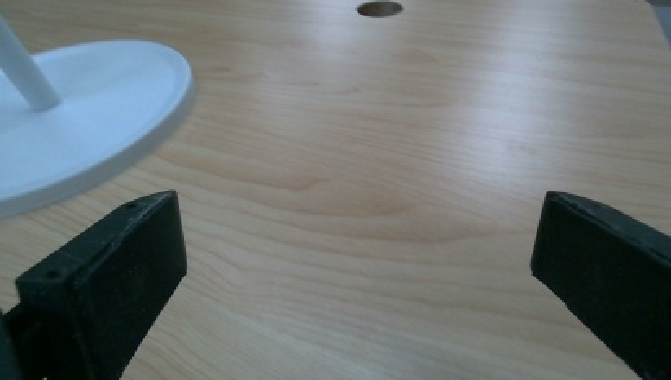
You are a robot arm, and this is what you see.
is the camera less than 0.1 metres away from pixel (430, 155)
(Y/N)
N
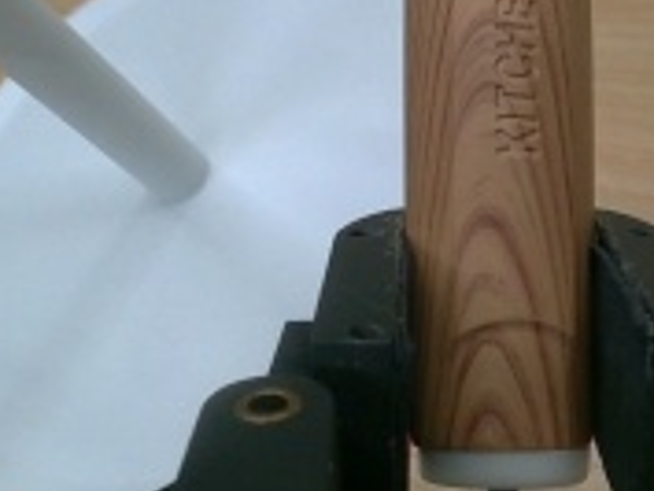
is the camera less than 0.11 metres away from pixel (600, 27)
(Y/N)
N
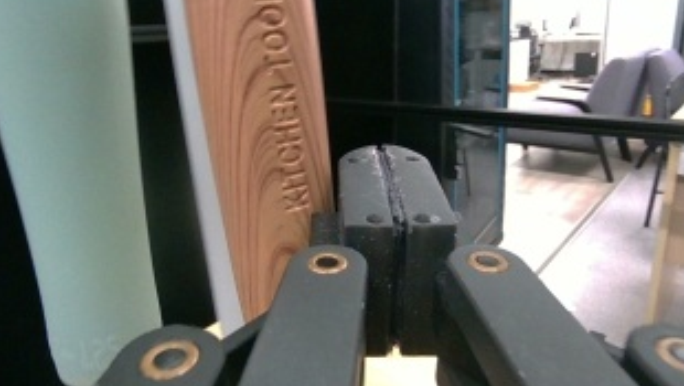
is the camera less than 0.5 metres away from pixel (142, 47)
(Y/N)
N
